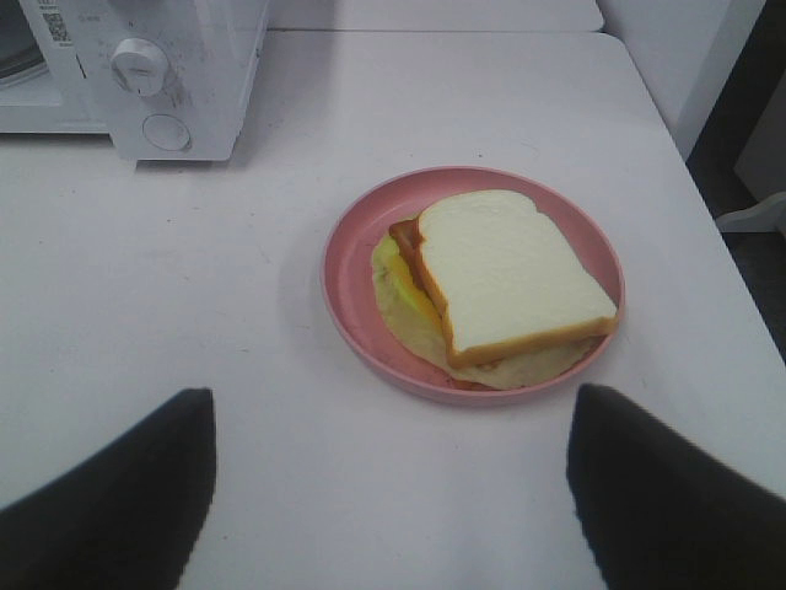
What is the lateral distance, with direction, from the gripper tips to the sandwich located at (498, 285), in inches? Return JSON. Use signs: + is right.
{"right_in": 2.9}
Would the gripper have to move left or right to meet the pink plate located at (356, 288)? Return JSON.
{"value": "left"}
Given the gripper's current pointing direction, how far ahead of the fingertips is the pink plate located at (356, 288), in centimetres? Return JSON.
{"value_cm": 31.1}
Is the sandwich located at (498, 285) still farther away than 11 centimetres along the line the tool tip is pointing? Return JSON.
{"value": true}
